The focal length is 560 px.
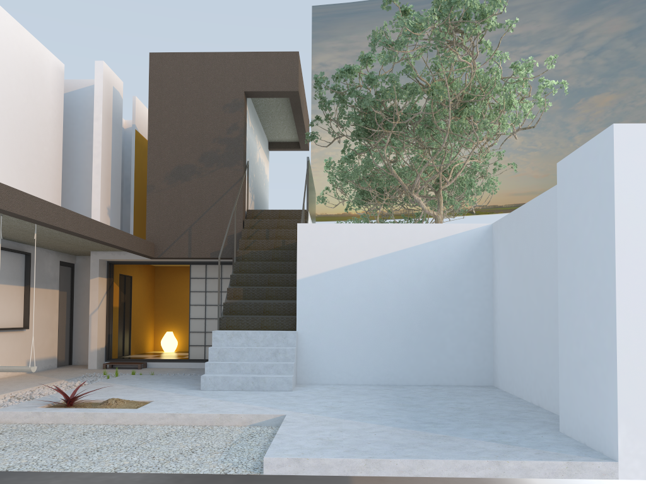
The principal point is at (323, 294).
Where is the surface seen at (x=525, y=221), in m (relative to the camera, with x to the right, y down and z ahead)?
(2.32, -0.84, 6.38)

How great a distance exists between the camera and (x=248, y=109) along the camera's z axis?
1062cm

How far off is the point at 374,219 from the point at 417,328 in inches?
576

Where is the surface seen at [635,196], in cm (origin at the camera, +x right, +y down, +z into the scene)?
(208, -65, 371)

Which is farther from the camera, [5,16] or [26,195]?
[5,16]

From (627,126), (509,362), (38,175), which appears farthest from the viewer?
(38,175)

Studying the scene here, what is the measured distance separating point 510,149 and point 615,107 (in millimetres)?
3536

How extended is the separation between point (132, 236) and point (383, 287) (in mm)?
4185

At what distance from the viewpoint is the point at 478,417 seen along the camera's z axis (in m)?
5.23

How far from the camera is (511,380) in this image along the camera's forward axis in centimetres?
683

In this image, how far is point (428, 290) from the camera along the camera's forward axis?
7729 mm

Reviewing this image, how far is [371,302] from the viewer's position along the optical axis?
7747 millimetres

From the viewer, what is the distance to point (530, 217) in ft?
20.3

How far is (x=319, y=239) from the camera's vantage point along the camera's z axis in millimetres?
7802

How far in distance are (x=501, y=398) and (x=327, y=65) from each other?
63.3ft

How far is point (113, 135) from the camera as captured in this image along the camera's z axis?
11.0 meters

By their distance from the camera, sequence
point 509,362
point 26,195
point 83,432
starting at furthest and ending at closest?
1. point 509,362
2. point 26,195
3. point 83,432

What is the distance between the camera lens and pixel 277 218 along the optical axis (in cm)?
1024

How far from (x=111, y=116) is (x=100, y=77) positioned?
0.73 meters

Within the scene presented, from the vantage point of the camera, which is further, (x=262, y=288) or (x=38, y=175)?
(x=38, y=175)

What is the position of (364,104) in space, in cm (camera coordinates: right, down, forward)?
(65, -299, 877)

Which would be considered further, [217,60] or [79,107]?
[79,107]

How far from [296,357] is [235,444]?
304cm
